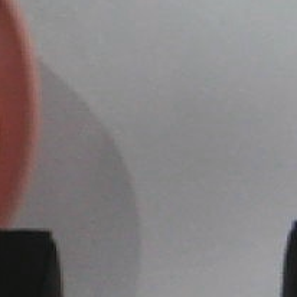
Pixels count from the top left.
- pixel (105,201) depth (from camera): 24.6 centimetres
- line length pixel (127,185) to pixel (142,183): 0.5 centimetres
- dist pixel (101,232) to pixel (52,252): 13.7 centimetres
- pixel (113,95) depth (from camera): 24.8 centimetres
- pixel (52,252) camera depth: 10.9 centimetres
